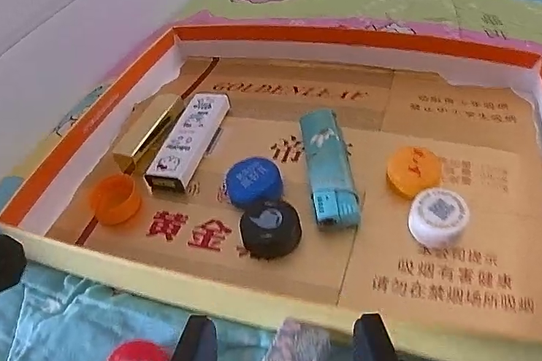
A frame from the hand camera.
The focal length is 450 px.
Which direction word would mislead someone about where the white cap @ [440, 213] is relative to the teal lighter @ [331, 180], left or right?
left
Seen from the camera, is the motion left or right when the hand shifts sideways from where the black cap @ [270, 226] is to where the white cap @ [440, 213] is?
right
